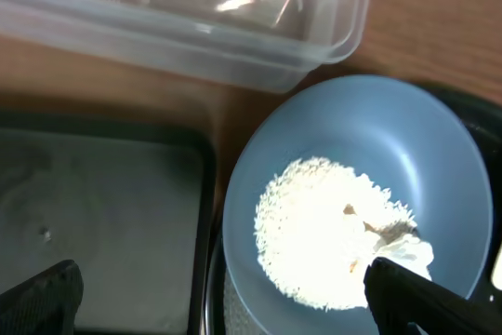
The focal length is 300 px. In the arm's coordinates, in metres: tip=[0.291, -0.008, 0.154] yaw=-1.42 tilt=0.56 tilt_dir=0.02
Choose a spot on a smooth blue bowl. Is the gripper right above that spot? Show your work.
Smooth blue bowl: pixel (445, 140)
Where the gripper would land: (207, 227)
Gap right in the image ≈ 0.181 m
Gap up in the image ≈ 0.070 m
Image right, in the arm's axes = (cos(yaw), sin(yaw)) = (cos(-1.42), sin(-1.42)) = (0.150, -0.989)
Image up, in the arm's axes = (-sin(yaw), cos(yaw)) = (0.989, 0.150)
Move = gap right × image right + gap up × image up = 0.181 × (0.150, -0.989) + 0.070 × (0.989, 0.150) = (0.096, -0.169) m
Goal = tip + move = (0.291, -0.008) + (0.096, -0.169) = (0.387, -0.177) m
Distance to move = √(0.096² + (-0.169)²) = 0.194 m
Lined up (within 0.02 m)? 0.194 ≥ 0.02, so no
